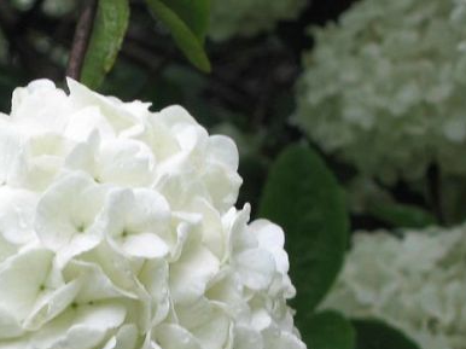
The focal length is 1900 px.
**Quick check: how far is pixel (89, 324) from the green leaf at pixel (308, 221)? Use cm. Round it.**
17 cm

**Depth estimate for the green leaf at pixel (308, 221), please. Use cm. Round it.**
57 cm

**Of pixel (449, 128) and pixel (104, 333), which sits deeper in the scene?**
Pixel (449, 128)

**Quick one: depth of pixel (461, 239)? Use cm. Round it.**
64 cm

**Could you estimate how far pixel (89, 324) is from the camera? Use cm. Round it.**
42 cm

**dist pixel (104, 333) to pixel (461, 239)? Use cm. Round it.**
25 cm

